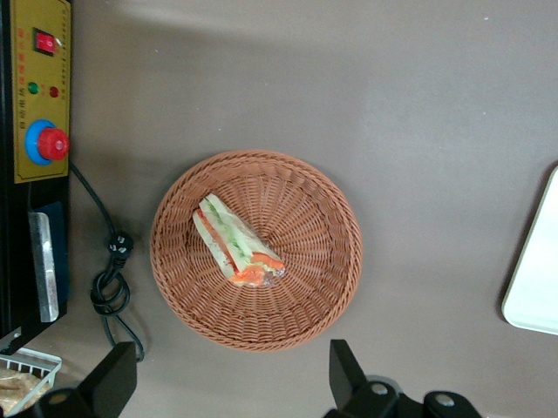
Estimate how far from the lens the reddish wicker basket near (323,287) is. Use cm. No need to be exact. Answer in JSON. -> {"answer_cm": 50}
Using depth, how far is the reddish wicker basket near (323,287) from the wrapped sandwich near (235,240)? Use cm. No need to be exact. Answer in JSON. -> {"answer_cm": 16}
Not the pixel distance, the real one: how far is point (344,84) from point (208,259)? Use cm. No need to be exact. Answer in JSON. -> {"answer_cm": 32}
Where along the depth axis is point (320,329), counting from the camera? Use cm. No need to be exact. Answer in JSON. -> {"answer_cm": 48}
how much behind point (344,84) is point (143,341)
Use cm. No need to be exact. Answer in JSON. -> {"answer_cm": 9}
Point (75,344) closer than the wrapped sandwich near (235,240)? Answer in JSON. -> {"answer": false}
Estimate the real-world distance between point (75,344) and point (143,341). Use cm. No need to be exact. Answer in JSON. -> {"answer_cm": 12}
